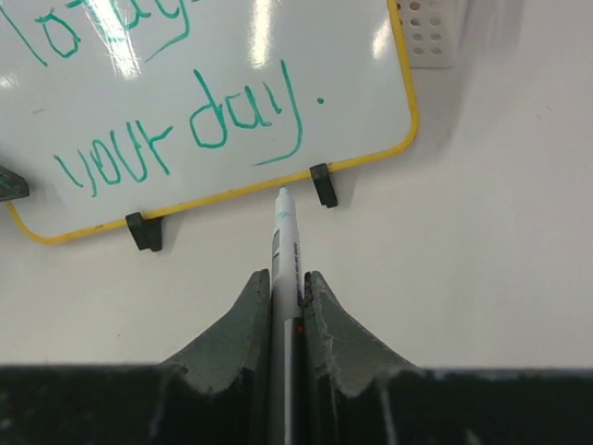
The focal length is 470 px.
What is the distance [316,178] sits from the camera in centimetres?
35.5

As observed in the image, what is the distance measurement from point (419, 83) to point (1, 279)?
42.3 centimetres

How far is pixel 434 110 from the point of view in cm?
39.8

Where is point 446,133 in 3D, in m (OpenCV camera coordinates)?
(0.121, -0.072, 0.383)

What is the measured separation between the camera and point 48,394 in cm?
3.2

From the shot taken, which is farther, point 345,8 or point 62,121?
point 62,121

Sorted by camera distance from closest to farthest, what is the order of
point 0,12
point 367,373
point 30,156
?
point 367,373
point 0,12
point 30,156

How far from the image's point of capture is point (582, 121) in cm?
35.6

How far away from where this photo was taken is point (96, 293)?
40.0cm

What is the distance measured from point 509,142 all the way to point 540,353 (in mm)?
162

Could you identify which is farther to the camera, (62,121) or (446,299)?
(62,121)

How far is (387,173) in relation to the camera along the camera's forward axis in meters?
0.380

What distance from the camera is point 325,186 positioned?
357 millimetres

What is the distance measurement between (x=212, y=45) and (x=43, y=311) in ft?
0.879

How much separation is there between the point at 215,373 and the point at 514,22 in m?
0.453

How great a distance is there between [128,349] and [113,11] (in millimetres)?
249

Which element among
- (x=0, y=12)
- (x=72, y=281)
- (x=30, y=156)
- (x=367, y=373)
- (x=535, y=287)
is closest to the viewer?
(x=367, y=373)

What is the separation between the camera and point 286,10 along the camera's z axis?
31.8 cm

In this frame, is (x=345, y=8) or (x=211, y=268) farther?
(x=211, y=268)

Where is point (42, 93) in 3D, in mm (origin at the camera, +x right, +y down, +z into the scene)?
(-194, -98, 358)

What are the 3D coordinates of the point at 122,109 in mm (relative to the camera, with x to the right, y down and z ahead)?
(-132, -85, 357)

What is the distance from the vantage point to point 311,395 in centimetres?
9.2

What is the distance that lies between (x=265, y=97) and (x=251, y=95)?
0.011 meters
